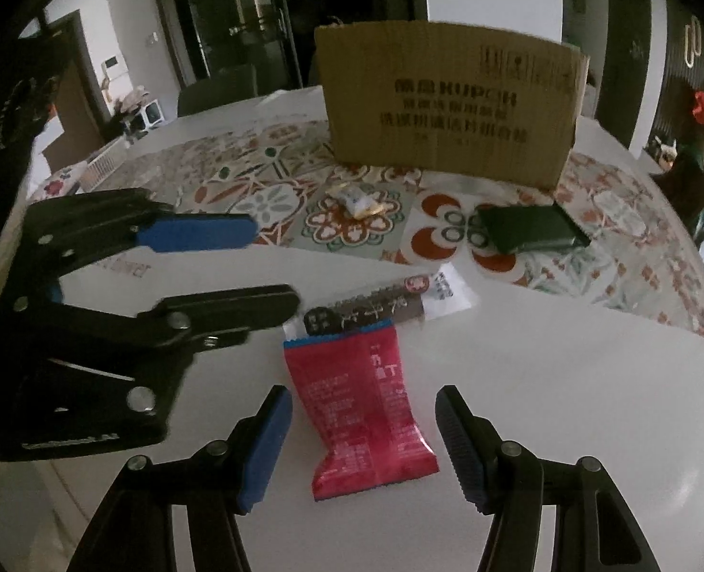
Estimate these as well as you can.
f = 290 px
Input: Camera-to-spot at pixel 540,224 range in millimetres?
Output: 189
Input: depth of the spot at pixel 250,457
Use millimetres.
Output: 69
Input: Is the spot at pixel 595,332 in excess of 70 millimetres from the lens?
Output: Yes
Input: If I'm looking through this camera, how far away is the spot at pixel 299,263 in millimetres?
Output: 205
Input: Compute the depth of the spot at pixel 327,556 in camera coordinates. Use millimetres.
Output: 89
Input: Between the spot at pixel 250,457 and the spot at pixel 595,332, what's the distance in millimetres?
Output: 197
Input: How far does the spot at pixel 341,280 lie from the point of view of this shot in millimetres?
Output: 190
